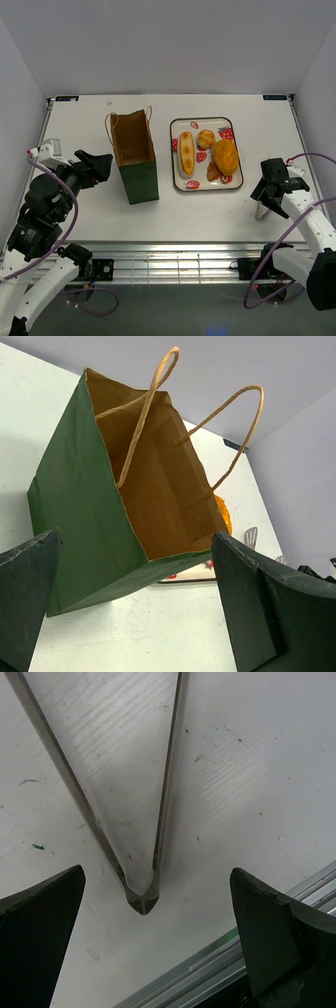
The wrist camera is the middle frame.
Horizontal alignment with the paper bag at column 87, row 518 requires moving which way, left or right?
Left, no doubt.
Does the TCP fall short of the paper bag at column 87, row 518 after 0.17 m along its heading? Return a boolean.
False
